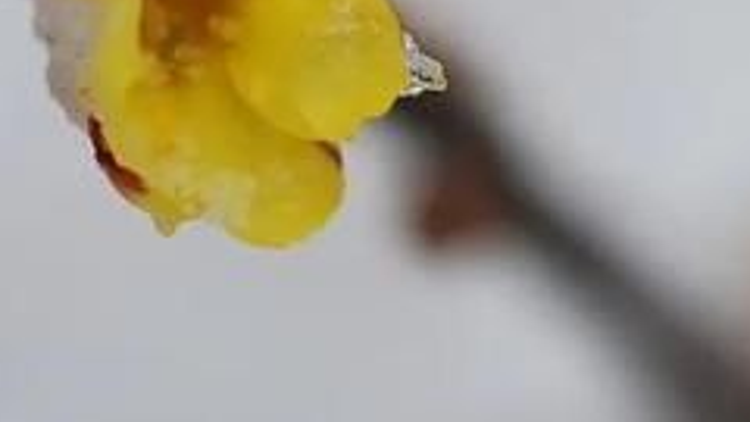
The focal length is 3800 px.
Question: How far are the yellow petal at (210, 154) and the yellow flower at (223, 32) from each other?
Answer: 0.2 inches.

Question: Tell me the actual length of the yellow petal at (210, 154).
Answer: 0.4 inches.

